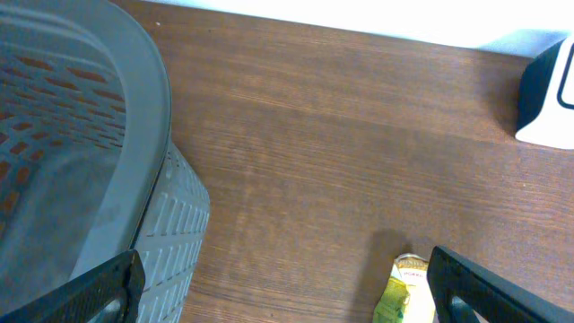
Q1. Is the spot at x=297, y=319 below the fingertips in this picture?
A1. Yes.

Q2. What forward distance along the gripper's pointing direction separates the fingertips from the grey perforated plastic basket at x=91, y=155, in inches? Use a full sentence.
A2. Moving straight along its axis, the tool tip reaches the level of the grey perforated plastic basket at x=91, y=155 after 11.0 in.

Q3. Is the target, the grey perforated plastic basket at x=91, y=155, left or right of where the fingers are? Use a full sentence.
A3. The grey perforated plastic basket at x=91, y=155 is positioned to the gripper's left.

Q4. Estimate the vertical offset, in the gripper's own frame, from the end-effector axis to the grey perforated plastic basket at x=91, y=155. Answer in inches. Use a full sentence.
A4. The up/down move of the end effector in its own frame that lines it up with the grey perforated plastic basket at x=91, y=155 is 3.5 in down.

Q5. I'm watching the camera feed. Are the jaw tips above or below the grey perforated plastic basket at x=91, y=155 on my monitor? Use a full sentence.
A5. In the picture, the jaw tips are below the grey perforated plastic basket at x=91, y=155.

